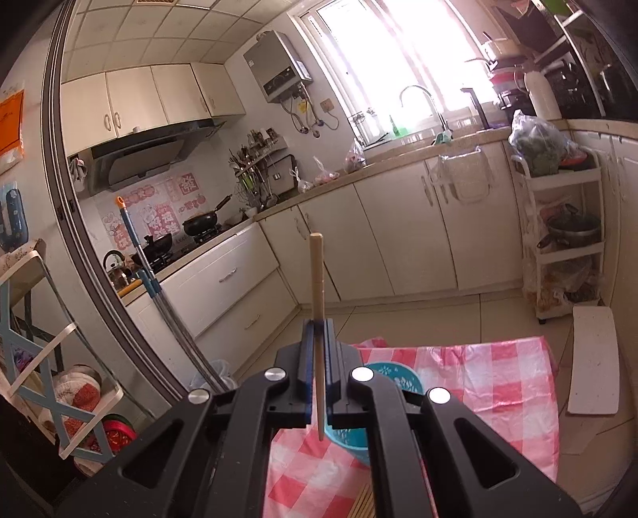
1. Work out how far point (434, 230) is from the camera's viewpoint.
Point (434, 230) sits about 1.20m away.
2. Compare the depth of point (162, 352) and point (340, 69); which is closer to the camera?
Point (162, 352) is closer.
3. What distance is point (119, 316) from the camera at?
It's about 0.42m away.
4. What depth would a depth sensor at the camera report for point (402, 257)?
The camera is 1.36m from point (402, 257).
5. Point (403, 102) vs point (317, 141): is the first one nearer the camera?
Yes.
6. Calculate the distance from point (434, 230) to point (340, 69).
approx 1.40m
